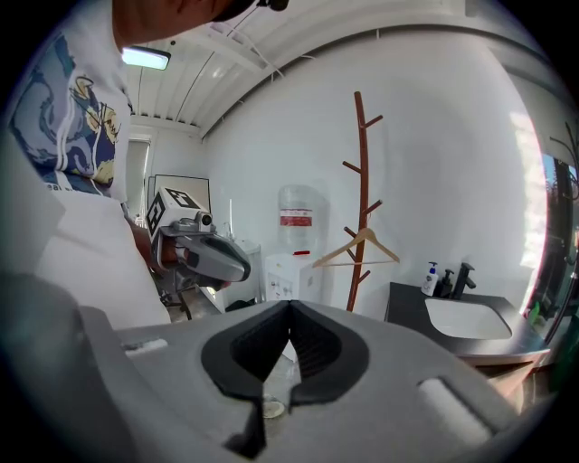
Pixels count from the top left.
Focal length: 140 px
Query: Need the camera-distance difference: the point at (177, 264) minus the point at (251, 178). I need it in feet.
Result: -4.0
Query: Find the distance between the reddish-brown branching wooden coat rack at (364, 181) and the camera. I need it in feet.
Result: 1.6
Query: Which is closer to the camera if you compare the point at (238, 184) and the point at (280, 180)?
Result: point at (280, 180)
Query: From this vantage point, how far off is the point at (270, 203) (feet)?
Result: 4.0
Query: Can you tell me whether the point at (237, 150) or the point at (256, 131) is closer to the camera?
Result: point at (256, 131)
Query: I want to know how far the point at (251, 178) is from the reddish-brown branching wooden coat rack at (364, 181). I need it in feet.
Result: 3.9
